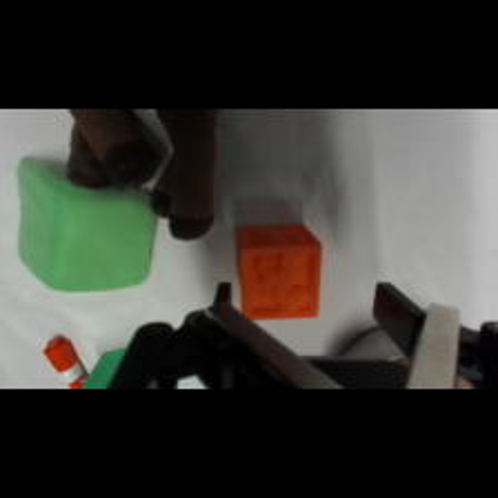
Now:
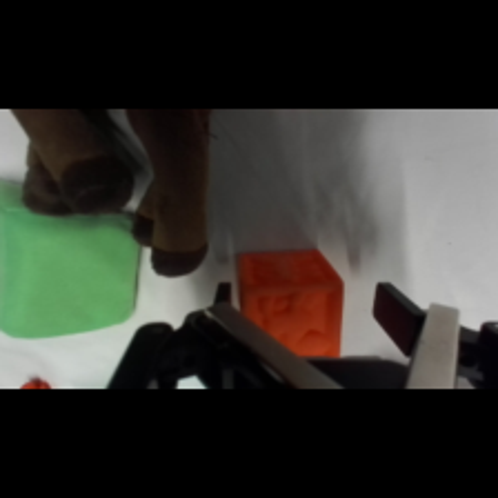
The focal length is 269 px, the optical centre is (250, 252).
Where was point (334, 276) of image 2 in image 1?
[314, 241]
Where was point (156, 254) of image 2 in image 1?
[174, 221]
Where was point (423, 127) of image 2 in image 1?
[388, 123]
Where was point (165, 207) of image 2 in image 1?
[183, 182]
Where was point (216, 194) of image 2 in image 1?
[220, 176]
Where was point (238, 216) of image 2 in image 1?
[238, 195]
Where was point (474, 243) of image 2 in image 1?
[431, 220]
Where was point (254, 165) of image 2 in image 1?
[251, 152]
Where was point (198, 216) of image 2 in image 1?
[209, 190]
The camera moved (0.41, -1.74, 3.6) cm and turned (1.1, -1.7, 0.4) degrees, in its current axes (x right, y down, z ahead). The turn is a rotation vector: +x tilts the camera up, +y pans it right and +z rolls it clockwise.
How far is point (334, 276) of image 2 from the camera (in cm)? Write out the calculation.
In image 1: (314, 241)
Lens distortion: small
Without the rotation = (314, 241) rotated by (-1.1, 1.7, -0.4) degrees = (322, 246)
Shift in y = 246 - 276 = -30 px
Pixels from centre = 246 - 252 = -6 px
Depth = (focal length * move down - pixels from centre * move ahead) / shift = (269 * (-1.74) - (-6) * 3.6) / (-30) = (-468.06 - (-21.6)) / (-30) = -446.46 / (-30) = 14.9 cm
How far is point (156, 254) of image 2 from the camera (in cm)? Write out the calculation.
In image 1: (174, 221)
Lens distortion: small
Without the rotation = (174, 221) rotated by (-1.1, 1.7, -0.4) degrees = (182, 227)
Shift in y = 227 - 254 = -27 px
Pixels from centre = 227 - 252 = -25 px
Depth = (focal length * move down - pixels from centre * move ahead) / shift = (269 * (-1.74) - (-25) * 3.6) / (-27) = (-468.06 - (-90)) / (-27) = -378.06 / (-27) = 14.0 cm
